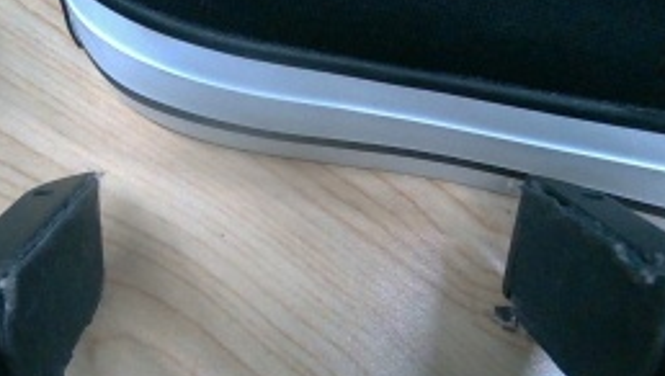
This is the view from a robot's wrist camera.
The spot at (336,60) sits nine centimetres from the camera.
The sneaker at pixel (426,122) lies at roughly ten centimetres from the camera.
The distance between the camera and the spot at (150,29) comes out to nine centimetres.
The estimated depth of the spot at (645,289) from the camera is seven centimetres.
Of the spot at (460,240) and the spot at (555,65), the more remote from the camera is the spot at (460,240).
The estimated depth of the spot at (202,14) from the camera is eight centimetres.
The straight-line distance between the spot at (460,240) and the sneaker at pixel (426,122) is three centimetres.
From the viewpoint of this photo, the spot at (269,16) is eight centimetres away.
